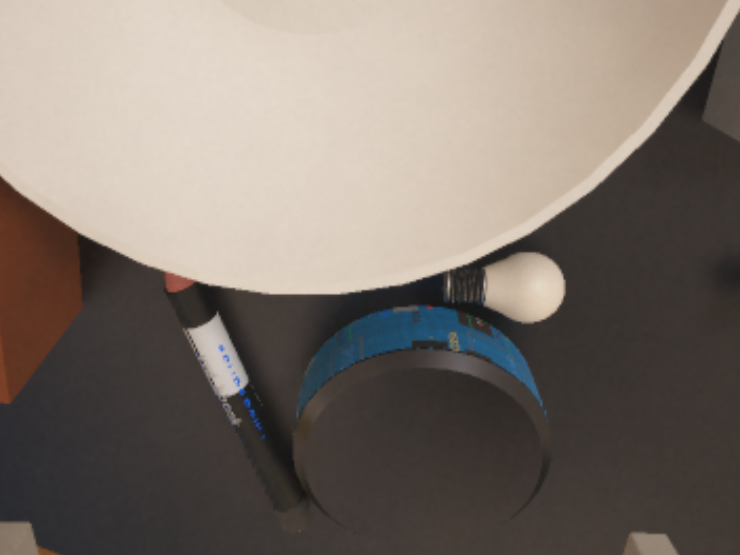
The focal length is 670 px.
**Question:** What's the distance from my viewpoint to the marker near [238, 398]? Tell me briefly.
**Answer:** I'd say 23.6 centimeters.

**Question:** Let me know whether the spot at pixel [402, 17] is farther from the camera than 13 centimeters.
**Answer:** yes

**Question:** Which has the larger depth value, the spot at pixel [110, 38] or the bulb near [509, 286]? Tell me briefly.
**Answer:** The bulb near [509, 286], it's more distant.

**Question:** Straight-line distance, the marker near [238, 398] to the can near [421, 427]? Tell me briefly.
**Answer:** About 6.7 centimeters, straight-line.

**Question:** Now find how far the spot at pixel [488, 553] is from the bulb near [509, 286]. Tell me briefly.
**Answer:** It comes to 14.0 centimeters.

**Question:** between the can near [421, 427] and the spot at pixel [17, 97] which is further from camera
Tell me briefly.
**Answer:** The can near [421, 427] is further away.

